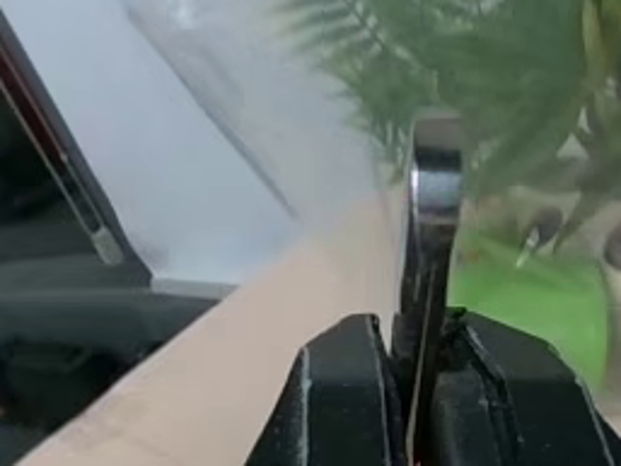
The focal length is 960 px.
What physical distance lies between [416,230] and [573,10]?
0.324 meters

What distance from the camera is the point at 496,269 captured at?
0.456 meters

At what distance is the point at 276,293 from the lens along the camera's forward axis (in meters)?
0.805

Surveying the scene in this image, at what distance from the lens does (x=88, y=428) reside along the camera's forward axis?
2.452ft

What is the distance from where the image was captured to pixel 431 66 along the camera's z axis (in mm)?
400

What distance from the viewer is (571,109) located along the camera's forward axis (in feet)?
1.307

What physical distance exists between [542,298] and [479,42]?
0.422 ft

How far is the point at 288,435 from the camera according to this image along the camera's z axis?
75mm

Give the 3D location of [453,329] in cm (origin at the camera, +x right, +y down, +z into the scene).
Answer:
(1.3, 0.9, 8.6)

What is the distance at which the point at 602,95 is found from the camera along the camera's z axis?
0.392 meters

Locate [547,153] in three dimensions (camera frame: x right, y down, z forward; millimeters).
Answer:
(102, -34, 413)

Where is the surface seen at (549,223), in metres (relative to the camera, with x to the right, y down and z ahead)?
(0.109, -0.004, 0.436)

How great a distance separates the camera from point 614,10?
37.2cm

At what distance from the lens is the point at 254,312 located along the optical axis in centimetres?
79.1
